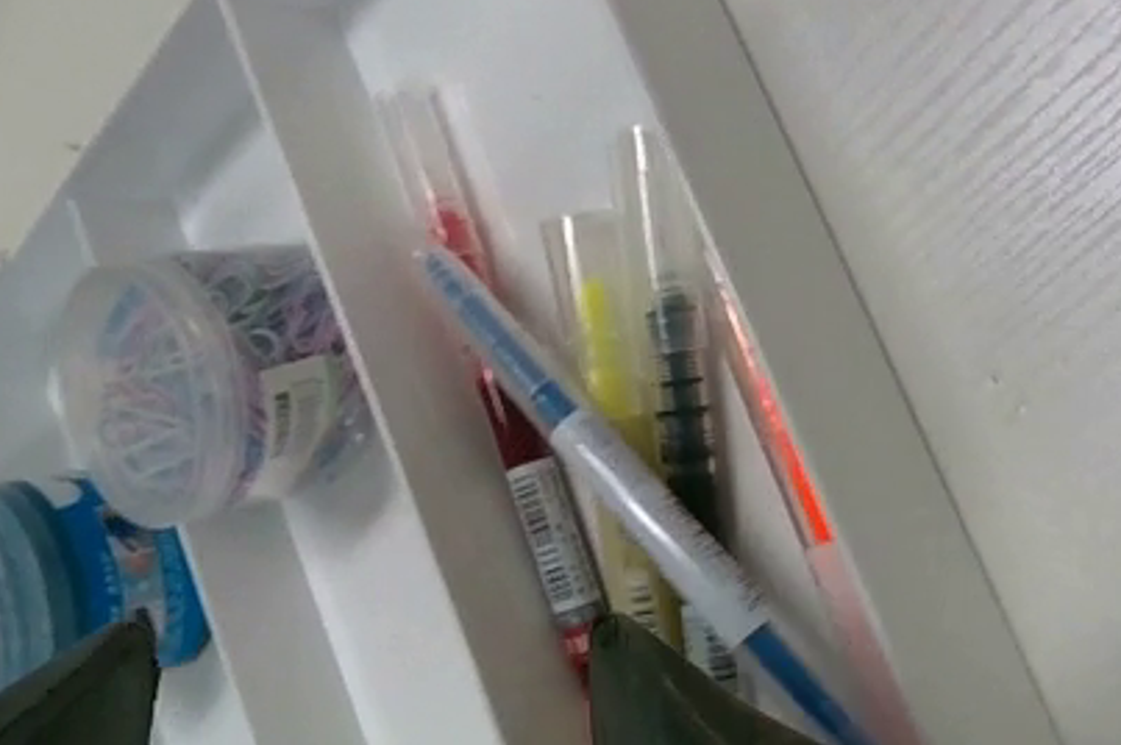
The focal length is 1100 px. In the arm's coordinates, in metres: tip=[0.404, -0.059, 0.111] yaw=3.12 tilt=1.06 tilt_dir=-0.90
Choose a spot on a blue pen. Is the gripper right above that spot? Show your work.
Blue pen: at (696, 565)
Spot straight below the gripper: (675, 566)
Error right in the picture ~ 0.004 m
Error up in the picture ~ 0.000 m
Picture right, in the arm's axes = (cos(yaw), sin(yaw)) = (cos(3.12), sin(3.12)) = (-1.000, 0.022)
Picture up, in the arm's axes = (-sin(yaw), cos(yaw)) = (-0.022, -1.000)
Move = error right * picture right + error up * picture up = 0.004 * (-1.000, 0.022) + 0.000 * (-0.022, -1.000) = (-0.004, 0.000) m
Goal = tip + move = (0.404, -0.059) + (-0.004, 0.000) = (0.400, -0.059) m
Distance to move = sqrt((-0.004)**2 + 0.000**2) = 0.004 m
Lined up (within 0.02 m)? 0.004 < 0.02, so yes
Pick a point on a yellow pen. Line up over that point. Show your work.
Yellow pen: at (605, 334)
Spot straight below the gripper: (675, 566)
Error right in the picture ~ -0.019 m
Error up in the picture ~ 0.040 m
Picture right, in the arm's axes = (cos(yaw), sin(yaw)) = (cos(3.12), sin(3.12)) = (-1.000, 0.022)
Picture up, in the arm's axes = (-sin(yaw), cos(yaw)) = (-0.022, -1.000)
Move = error right * picture right + error up * picture up = -0.019 * (-1.000, 0.022) + 0.040 * (-0.022, -1.000) = (0.018, -0.040) m
Goal = tip + move = (0.404, -0.059) + (0.018, -0.040) = (0.422, -0.099) m
Distance to move = sqrt(0.018**2 + (-0.040)**2) = 0.044 m
Lined up before moving (within 0.02 m)? 0.044 >= 0.02, so no
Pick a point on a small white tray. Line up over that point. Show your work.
Small white tray: at (376, 738)
Spot straight below the gripper: (675, 566)
Error right in the picture ~ -0.095 m
Error up in the picture ~ -0.059 m
Picture right, in the arm's axes = (cos(yaw), sin(yaw)) = (cos(3.12), sin(3.12)) = (-1.000, 0.022)
Picture up, in the arm's axes = (-sin(yaw), cos(yaw)) = (-0.022, -1.000)
Move = error right * picture right + error up * picture up = -0.095 * (-1.000, 0.022) + (-0.059) * (-0.022, -1.000) = (0.096, 0.057) m
Goal = tip + move = (0.404, -0.059) + (0.096, 0.057) = (0.500, -0.002) m
Distance to move = sqrt(0.096**2 + 0.057**2) = 0.112 m
Lined up before moving (within 0.02 m)? 0.112 >= 0.02, so no
